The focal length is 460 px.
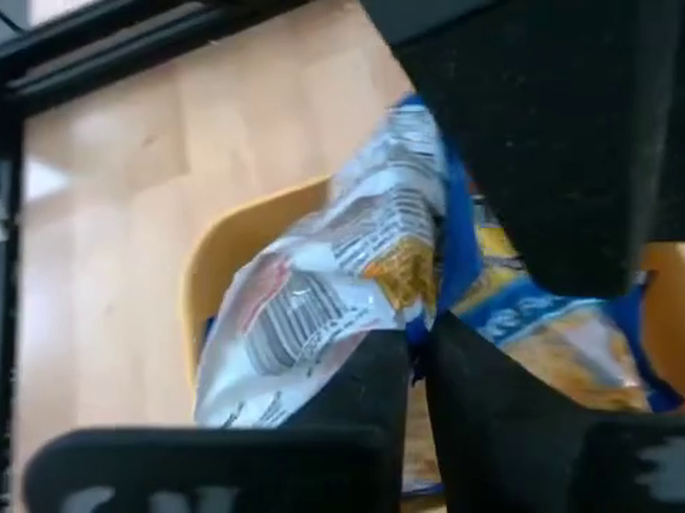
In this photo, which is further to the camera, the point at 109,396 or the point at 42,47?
the point at 42,47

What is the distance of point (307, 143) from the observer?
1.041ft

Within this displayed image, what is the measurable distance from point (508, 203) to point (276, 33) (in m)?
0.35

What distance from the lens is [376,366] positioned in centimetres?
7.5

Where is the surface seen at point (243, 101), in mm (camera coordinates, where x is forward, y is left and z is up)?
(349, 73, 115)

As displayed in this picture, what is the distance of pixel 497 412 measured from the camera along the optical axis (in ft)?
0.19

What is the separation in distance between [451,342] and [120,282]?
0.30 meters

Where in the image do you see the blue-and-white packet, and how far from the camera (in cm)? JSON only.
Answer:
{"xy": [331, 291], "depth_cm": 10.0}

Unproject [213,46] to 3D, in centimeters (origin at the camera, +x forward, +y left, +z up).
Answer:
(38.1, 10.4, 17.1)

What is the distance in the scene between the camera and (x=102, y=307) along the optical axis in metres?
0.32

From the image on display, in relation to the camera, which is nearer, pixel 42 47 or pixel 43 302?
pixel 43 302

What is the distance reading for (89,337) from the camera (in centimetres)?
31.5

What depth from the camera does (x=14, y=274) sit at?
1.174ft

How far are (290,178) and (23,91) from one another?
0.28 m

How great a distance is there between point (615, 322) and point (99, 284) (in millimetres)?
316

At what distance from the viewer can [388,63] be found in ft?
1.05

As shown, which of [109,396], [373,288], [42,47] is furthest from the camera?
[42,47]

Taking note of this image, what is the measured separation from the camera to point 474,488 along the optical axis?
6.6cm
